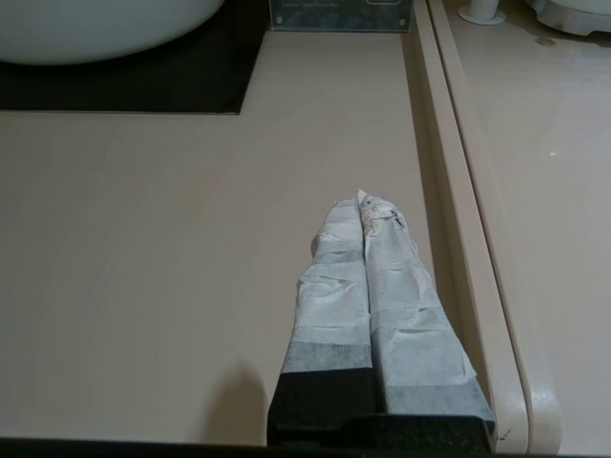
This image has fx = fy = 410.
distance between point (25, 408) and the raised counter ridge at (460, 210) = 25.8 cm
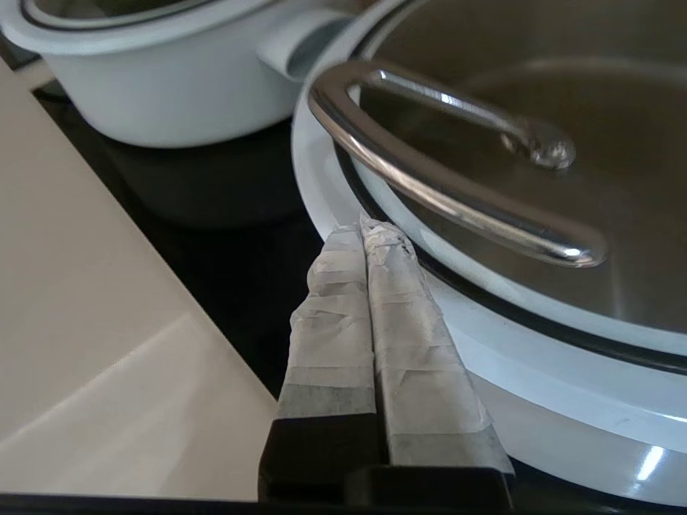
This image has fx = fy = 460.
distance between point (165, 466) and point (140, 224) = 20.2 cm
